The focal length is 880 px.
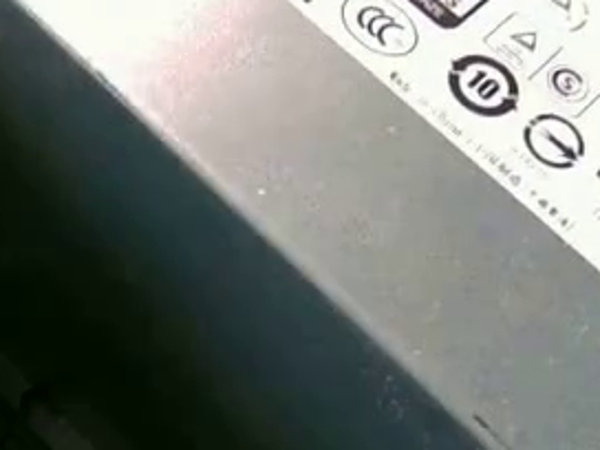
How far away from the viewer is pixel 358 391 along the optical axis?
0.253 ft

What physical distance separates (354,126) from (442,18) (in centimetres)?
1.6

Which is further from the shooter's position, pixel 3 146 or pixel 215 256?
pixel 3 146

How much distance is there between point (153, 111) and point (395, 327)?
2.7cm

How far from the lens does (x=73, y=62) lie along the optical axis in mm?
78

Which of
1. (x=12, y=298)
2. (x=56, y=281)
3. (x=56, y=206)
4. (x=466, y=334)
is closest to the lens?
(x=466, y=334)

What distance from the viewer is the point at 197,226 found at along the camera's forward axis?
81 millimetres

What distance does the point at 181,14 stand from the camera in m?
0.081

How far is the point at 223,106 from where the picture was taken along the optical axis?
77 mm

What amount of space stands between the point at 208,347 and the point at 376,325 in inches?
1.42

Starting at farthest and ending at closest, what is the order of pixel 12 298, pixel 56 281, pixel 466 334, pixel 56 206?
pixel 12 298 > pixel 56 281 > pixel 56 206 > pixel 466 334

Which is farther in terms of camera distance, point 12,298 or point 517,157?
point 12,298

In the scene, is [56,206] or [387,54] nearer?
[387,54]

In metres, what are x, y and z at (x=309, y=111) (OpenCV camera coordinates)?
(0.001, -0.010, 0.078)

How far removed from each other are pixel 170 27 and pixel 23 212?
53 mm

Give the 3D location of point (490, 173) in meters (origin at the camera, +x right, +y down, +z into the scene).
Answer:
(0.017, -0.004, 0.078)

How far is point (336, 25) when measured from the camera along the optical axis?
83 millimetres

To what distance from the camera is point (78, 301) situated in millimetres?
134

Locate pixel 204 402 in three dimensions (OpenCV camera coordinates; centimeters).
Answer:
(-1.3, 2.5, 11.9)

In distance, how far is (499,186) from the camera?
3.07 inches

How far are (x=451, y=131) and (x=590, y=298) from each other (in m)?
0.019

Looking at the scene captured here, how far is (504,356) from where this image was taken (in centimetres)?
7.0
